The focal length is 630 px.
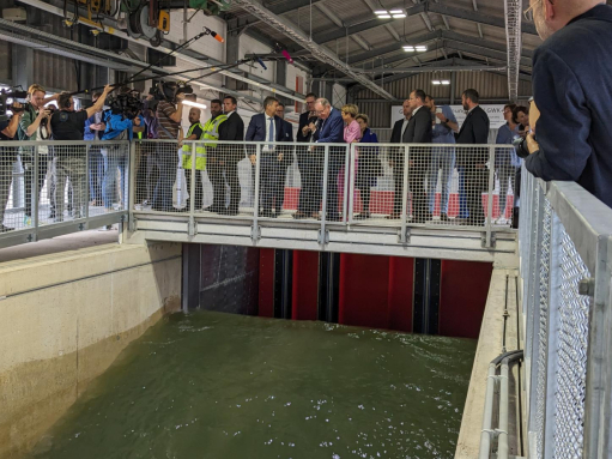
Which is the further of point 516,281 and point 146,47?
point 146,47

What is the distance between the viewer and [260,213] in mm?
7999

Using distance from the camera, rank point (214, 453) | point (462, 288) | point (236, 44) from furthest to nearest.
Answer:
point (236, 44) > point (462, 288) > point (214, 453)

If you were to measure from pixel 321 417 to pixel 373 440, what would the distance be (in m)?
0.68

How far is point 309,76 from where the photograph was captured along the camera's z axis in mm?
19700

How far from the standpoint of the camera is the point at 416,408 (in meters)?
6.66

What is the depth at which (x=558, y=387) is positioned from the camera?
4.50 feet

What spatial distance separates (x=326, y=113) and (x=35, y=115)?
3.38 m

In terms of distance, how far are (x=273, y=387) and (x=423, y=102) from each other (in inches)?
147

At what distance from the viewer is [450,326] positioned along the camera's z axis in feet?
33.9

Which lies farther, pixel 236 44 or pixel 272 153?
pixel 236 44

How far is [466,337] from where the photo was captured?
10321mm

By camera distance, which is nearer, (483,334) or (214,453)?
(483,334)

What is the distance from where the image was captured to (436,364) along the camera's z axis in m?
8.11

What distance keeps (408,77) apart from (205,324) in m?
16.5

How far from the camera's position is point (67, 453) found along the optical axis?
230 inches

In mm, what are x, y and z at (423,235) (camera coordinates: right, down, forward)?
(1384, 70, 7451)

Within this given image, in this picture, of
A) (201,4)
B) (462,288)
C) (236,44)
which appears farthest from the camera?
(236,44)

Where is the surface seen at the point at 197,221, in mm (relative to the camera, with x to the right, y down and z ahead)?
(-1437, -111, 8277)

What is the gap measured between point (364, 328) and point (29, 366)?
5076 mm

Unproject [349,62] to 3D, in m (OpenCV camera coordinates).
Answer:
(1.28, -4.96, 18.76)

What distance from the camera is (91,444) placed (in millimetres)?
5927

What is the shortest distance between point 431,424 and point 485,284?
432 cm
